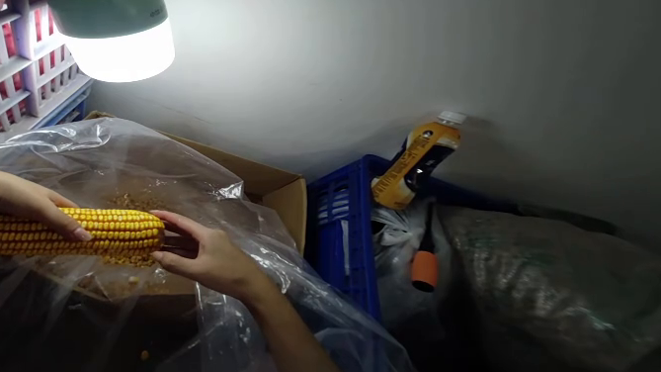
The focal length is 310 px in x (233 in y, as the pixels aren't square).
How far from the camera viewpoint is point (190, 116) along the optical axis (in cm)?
56.6

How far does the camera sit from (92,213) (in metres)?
0.260

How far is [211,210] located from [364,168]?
0.968 ft

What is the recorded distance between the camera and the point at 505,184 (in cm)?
74.2

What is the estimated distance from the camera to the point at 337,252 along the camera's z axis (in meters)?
0.597

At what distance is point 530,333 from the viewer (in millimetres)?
578

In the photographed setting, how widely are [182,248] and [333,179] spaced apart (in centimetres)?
40.7

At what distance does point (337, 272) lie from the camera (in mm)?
574

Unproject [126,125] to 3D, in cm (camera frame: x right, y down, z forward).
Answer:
(-24.3, -9.0, 32.7)

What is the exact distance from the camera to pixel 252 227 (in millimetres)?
571

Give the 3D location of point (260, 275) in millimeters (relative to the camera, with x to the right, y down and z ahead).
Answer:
(-64, 107, 314)

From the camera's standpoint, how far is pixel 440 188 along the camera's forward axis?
2.518ft

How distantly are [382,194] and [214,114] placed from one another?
34.7 cm

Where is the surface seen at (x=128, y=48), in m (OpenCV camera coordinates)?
(-0.180, -0.169, 0.228)

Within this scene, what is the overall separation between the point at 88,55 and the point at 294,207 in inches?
19.99

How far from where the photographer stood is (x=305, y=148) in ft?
2.159

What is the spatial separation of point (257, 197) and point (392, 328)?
363mm
